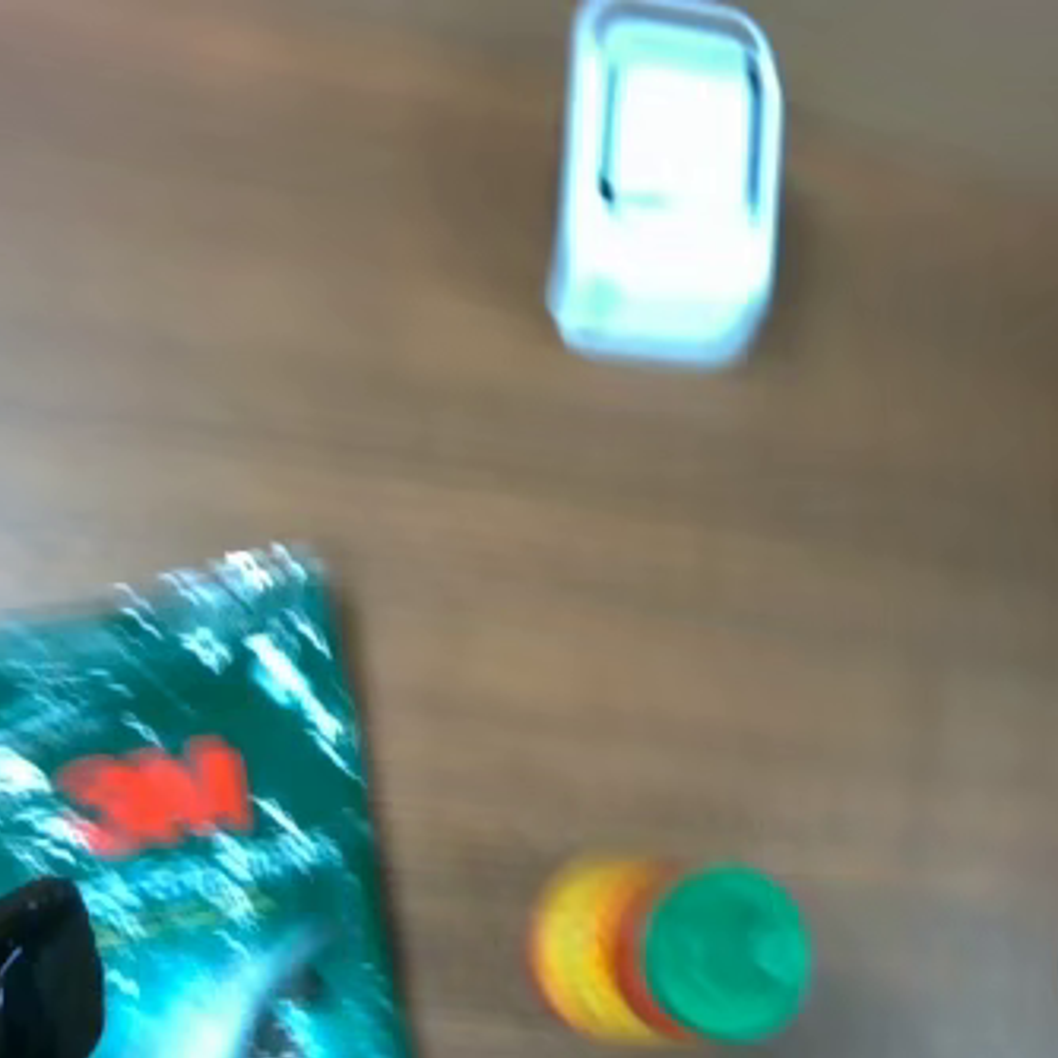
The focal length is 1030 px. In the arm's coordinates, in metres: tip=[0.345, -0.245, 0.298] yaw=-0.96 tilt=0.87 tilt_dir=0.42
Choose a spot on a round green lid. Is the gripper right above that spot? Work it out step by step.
Round green lid: pixel (726, 932)
Where the gripper would land: (407, 976)
Error right in the picture ≈ 0.068 m
Error up in the picture ≈ 0.010 m
Picture right, in the arm's axes = (cos(yaw), sin(yaw)) = (cos(-0.96), sin(-0.96)) = (0.574, -0.819)
Picture up, in the arm's axes = (-sin(yaw), cos(yaw)) = (0.819, 0.574)
Move = error right × picture right + error up × picture up = 0.068 × (0.574, -0.819) + 0.010 × (0.819, 0.574) = (0.047, -0.050) m
Target = tip + move = (0.345, -0.245) + (0.047, -0.050) = (0.392, -0.295) m
Length of the move = √(0.047² + (-0.050)²) = 0.069 m
Lined up (within 0.02 m)? 0.069 ≥ 0.02, so no
